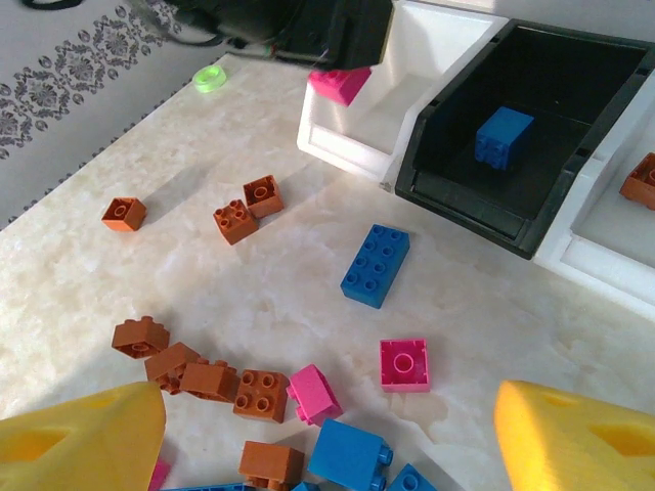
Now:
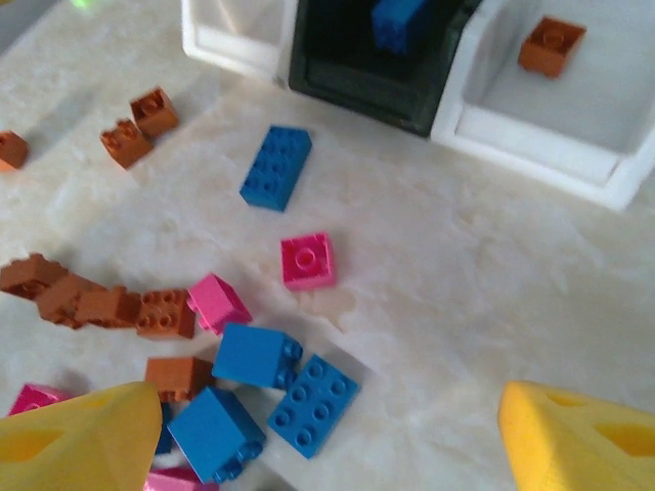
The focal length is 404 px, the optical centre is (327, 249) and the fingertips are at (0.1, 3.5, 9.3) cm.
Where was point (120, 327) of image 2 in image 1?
[214, 400]
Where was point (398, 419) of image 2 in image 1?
out of view
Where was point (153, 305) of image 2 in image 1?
[251, 385]
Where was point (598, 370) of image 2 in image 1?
out of view
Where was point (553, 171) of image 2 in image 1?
out of view
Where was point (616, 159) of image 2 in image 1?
out of view
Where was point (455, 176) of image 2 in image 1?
[553, 297]
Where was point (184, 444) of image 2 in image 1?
out of view
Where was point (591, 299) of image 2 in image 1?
out of view
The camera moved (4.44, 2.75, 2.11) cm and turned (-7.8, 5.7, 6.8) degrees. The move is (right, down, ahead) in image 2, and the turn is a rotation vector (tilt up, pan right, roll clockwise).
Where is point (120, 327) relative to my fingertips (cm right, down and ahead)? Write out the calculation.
Same point in image 1: (214, 400)
Lens distortion: small
Without the rotation = (214, 400) rotated by (7.8, -5.7, -6.8) degrees = (191, 358)
Shift in x = 191 − 120 = 71 px
Pixels from centre = 191 − 327 = -136 px
Depth = (focal length × move right − pixels from centre × move ahead) / shift = (404 × 4.44 − (-136) × 2.11) / 71 = (1793.76 − (-286.96)) / 71 = 2080.72 / 71 = 29.3 cm
Right of the camera ≈ -15.2 cm
Down from the camera ≈ 5.7 cm
Offset = (right, down, depth) − fingertips = (-15.2, 5.7, 29.3) − (0.1, 3.5, 9.3) = (-15.3, 2.2, 20.0) cm
Between the fingers? no
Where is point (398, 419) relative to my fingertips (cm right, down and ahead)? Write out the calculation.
Same point in image 1: out of view, so can't triangulate
Depth ≈ 23.1 cm
Right of the camera = (x − centre x) × depth / focal length = (398 − 327) × 23.1 / 404 = 4.1 cm
Down from the camera = (y − centre y) × depth / focal length = (419 − 249) × 23.1 / 404 = 9.7 cm
Offset = (right, down, depth) − fingertips = (4.1, 9.7, 23.1) − (0.1, 3.5, 9.3) = (4.0, 6.2, 13.8) cm
Between the fingers? no
